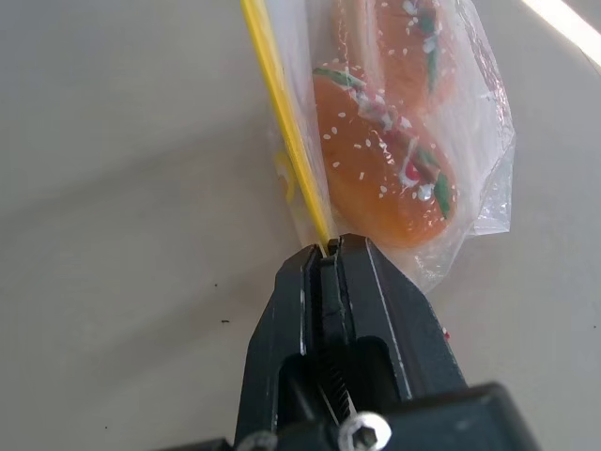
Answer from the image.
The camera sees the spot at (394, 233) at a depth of 120 millimetres.
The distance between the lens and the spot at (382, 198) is 117 millimetres.
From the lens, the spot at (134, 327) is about 140 millimetres away.
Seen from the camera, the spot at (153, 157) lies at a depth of 158 millimetres.
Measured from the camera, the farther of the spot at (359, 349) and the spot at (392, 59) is the spot at (392, 59).
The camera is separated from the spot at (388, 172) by 117 millimetres.
